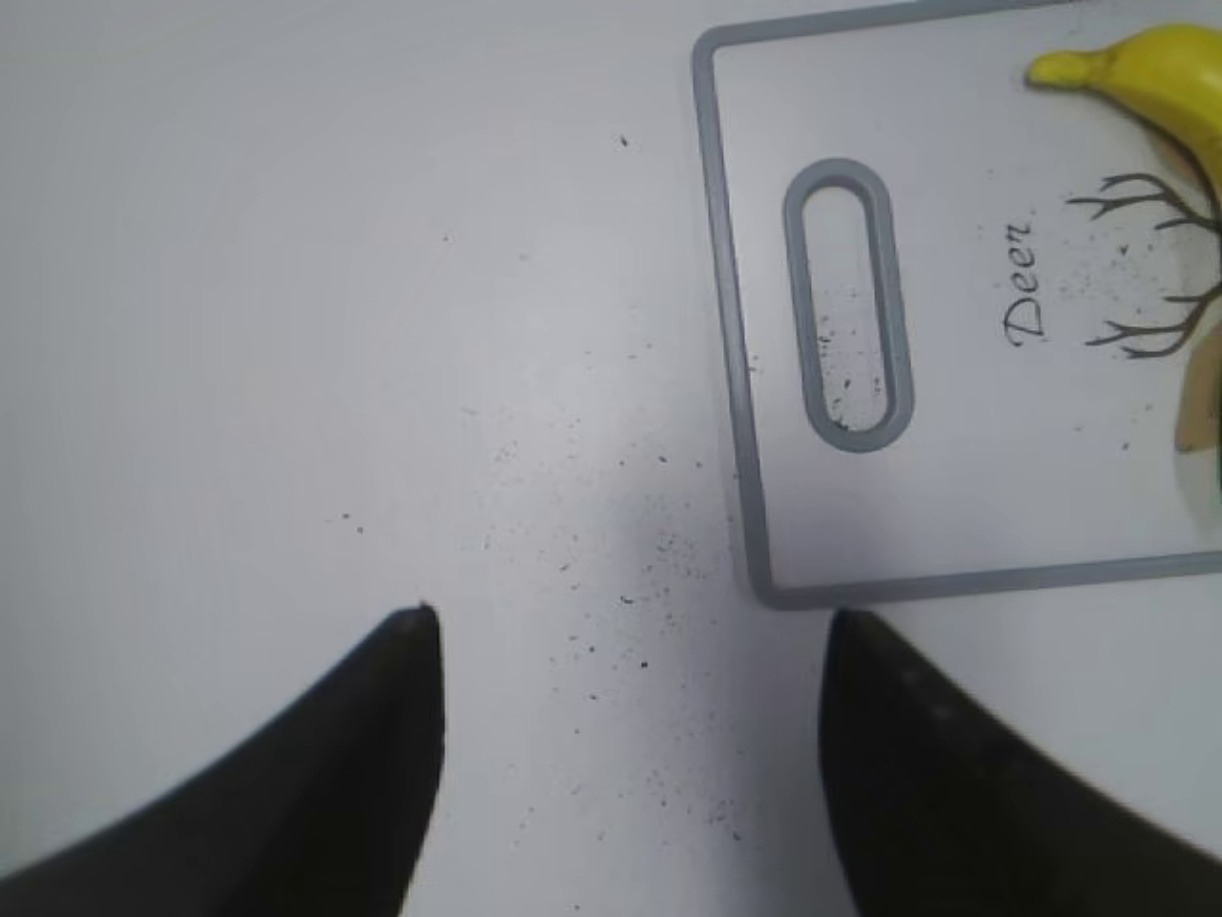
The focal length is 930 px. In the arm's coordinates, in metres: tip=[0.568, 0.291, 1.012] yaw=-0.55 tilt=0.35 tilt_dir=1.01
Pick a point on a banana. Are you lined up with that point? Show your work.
Banana: pixel (1165, 71)
Spot straight below the gripper: (623, 509)
Offset right in the picture ≈ 0.184 m
Offset up in the picture ≈ 0.155 m
Picture right, in the arm's axes = (cos(yaw), sin(yaw)) = (cos(-0.55), sin(-0.55)) = (0.853, -0.523)
Picture up, in the arm's axes = (-sin(yaw), cos(yaw)) = (0.523, 0.853)
Move = offset right × picture right + offset up × picture up = 0.184 × (0.853, -0.523) + 0.155 × (0.523, 0.853) = (0.238, 0.036) m
New position = tip + move = (0.568, 0.291) + (0.238, 0.036) = (0.806, 0.327) m
Distance to move = √(0.238² + 0.036²) = 0.241 m
Lined up (within 0.02 m)? 0.241 ≥ 0.02, so no
